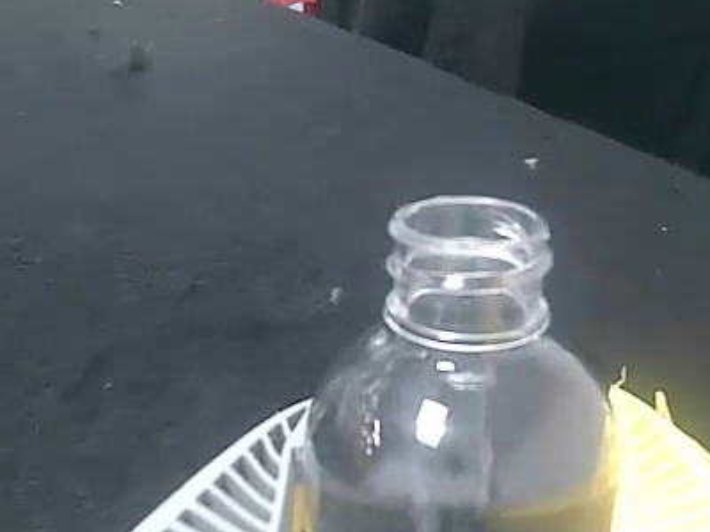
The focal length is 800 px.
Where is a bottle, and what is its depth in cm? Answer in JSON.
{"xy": [458, 447], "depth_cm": 9.8}
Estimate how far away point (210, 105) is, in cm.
37.9
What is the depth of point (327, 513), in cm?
10.4
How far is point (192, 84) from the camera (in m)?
0.390
